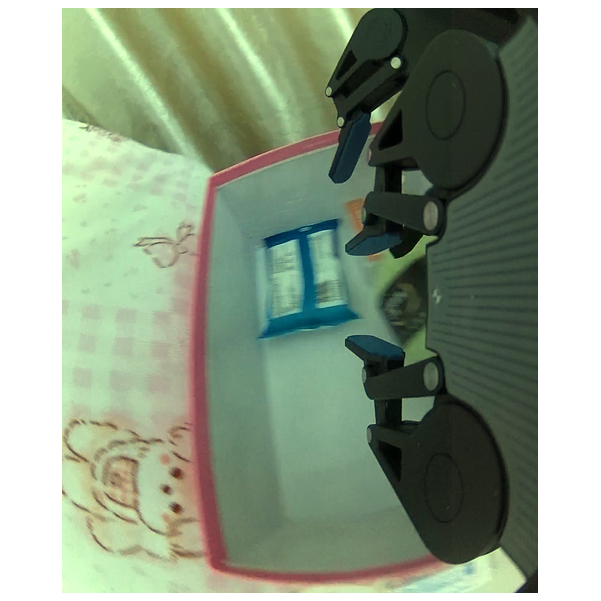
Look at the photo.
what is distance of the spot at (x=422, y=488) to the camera ~5.3cm
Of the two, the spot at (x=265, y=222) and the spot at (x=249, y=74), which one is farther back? The spot at (x=249, y=74)
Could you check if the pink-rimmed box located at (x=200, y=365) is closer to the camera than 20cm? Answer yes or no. Yes
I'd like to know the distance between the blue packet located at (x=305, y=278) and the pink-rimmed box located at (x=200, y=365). ~13.3cm
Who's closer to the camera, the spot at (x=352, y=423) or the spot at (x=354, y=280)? The spot at (x=352, y=423)
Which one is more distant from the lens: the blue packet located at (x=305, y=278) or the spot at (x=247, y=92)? The spot at (x=247, y=92)
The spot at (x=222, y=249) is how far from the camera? ~21.2cm
